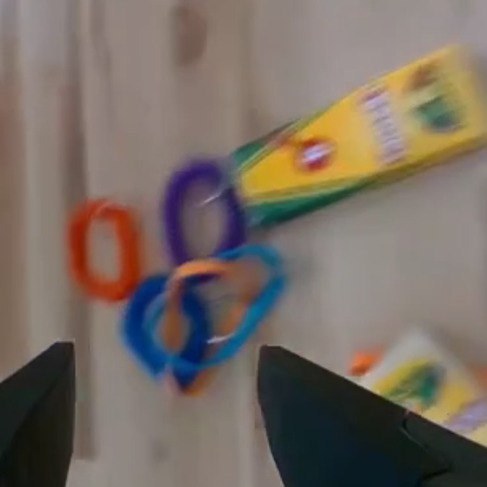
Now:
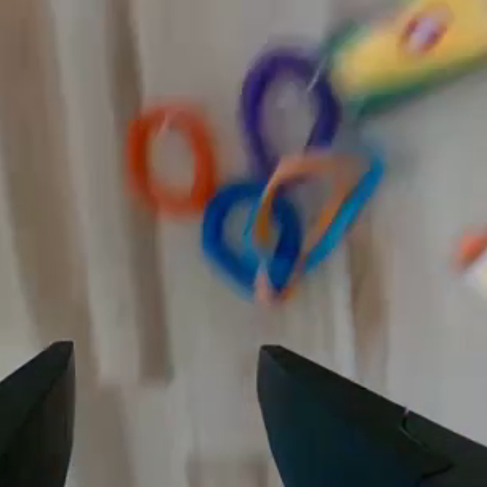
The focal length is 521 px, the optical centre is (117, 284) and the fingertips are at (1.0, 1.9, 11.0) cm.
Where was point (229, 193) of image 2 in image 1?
[151, 285]
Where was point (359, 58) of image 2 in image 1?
[258, 174]
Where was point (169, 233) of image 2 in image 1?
[98, 317]
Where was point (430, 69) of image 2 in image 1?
[319, 189]
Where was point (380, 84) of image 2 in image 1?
[276, 199]
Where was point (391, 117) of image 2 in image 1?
[294, 229]
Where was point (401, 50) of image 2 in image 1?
[294, 170]
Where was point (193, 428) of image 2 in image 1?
out of view
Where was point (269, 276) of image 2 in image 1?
[181, 368]
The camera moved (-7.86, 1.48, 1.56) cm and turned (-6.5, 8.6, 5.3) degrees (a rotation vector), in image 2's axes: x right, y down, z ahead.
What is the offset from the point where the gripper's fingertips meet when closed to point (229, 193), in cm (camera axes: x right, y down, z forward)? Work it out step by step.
In image 1: (151, 285)
Lens distortion: small
With the camera's turn undone = (151, 285) rotated by (6.5, -8.6, -5.3) degrees = (70, 226)
Shift in x = 70 - 229 = -159 px
Pixels from centre = 70 - 117 = -47 px
Depth = (focal length × move right - pixels from centre × move ahead) / shift = (521 × (-7.86) - (-47) × 1.56) / (-159) = (-4095.06 - (-73.32)) / (-159) = -4021.74 / (-159) = 25.3 cm
Right of the camera = (x - centre x) × depth / focal length = (229 - 117) × 25.3 / 521 = 5.4 cm
Down from the camera = (y - centre y) × depth / focal length = (193 - 284) × 25.3 / 521 = -4.4 cm
From the fingertips = (right, down, depth) - fingertips = (5.4, -4.4, 25.3) - (1.0, 1.9, 11.0) = (4.4, -6.3, 14.3) cm
If I closed now, would that point be between the fingertips? no
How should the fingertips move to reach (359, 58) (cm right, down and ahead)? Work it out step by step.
In image 1: (258, 174)
Lens distortion: small
With the camera's turn undone = (258, 174) rotated by (6.5, -8.6, -5.3) degrees = (166, 105)
Shift in x = 166 - 359 = -193 px
Pixels from centre = 166 - 117 = 49 px
Depth = (focal length × move right - pixels from centre × move ahead) / shift = (521 × (-7.86) - 49 × 1.56) / (-193) = (-4095.06 - 76.44) / (-193) = -4171.5 / (-193) = 21.6 cm
Right of the camera = (x - centre x) × depth / focal length = (359 - 117) × 21.6 / 521 = 10.0 cm
Down from the camera = (y - centre y) × depth / focal length = (58 - 284) × 21.6 / 521 = -9.4 cm
From the fingertips = (right, down, depth) - fingertips = (10.0, -9.4, 21.6) - (1.0, 1.9, 11.0) = (9.0, -11.3, 10.6) cm
If I closed now, would that point be between the fingertips? no
